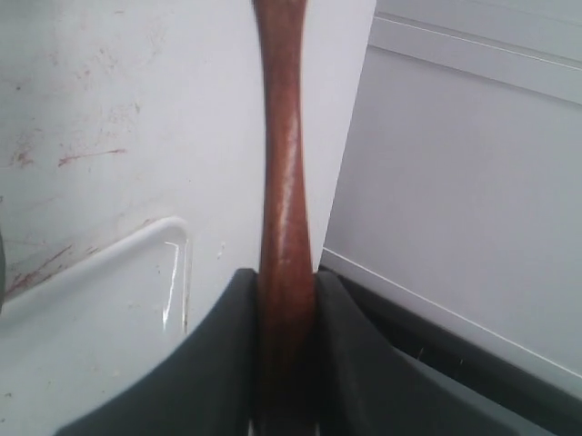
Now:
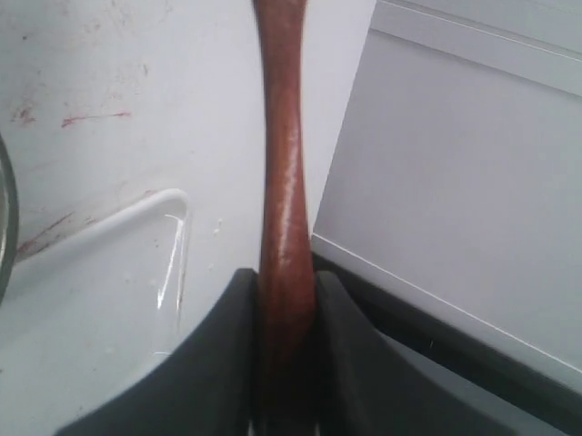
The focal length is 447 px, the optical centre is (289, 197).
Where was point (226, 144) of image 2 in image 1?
[223, 171]
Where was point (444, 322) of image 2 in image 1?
[465, 336]
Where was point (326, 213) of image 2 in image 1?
[340, 230]
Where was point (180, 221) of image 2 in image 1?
[180, 247]
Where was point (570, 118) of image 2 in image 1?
[580, 125]
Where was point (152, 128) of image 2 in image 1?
[147, 161]
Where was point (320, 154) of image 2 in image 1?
[323, 174]
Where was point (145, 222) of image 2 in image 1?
[144, 249]
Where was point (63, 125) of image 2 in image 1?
[59, 165]
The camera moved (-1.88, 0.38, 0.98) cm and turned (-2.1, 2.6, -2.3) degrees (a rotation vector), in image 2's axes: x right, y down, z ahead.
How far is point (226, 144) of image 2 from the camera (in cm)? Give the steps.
Same point in image 1: (223, 171)
Lens distortion: small
With the camera's turn undone = (223, 171) rotated by (2.1, -2.6, 2.3) degrees = (203, 151)
Disparity in x = 203 − 226 = -23 px
Pixels from centre = 203 − 289 = -86 px
Depth = (focal length × move right − pixels from centre × move ahead) ÷ disparity = (447 × (-1.88) − (-86) × 0.98) ÷ (-23) = (-840.36 − (-84.28)) ÷ (-23) = -756.08 ÷ (-23) = 32.9 cm
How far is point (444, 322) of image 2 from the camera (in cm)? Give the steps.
Same point in image 1: (465, 336)
Lens distortion: small
With the camera's turn undone = (465, 336) rotated by (2.1, -2.6, 2.3) degrees = (435, 322)
Disparity in x = 435 − 444 = -9 px, too small to triangulate
Depth by eye ≈ 107.7 cm
